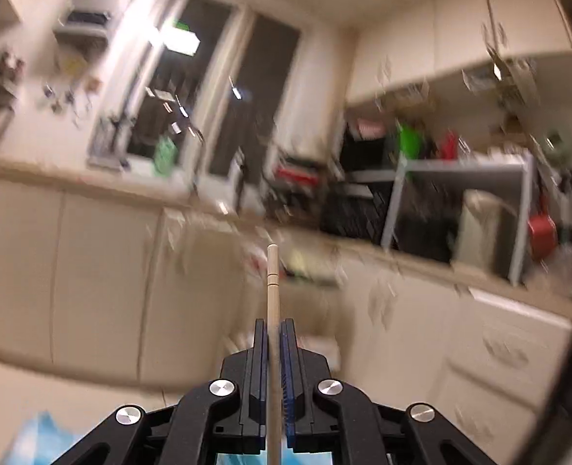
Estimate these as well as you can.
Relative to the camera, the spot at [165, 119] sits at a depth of 1.58 metres.
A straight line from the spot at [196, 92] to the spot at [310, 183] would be 0.92 metres long.
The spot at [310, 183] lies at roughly 1.50 metres from the camera.
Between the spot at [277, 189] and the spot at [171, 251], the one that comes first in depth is the spot at [171, 251].
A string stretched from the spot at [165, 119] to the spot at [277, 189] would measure 0.79 metres.
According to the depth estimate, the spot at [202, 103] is 1.65 metres from the camera.
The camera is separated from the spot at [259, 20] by 1.75 metres.
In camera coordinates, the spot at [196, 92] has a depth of 1.64 metres.
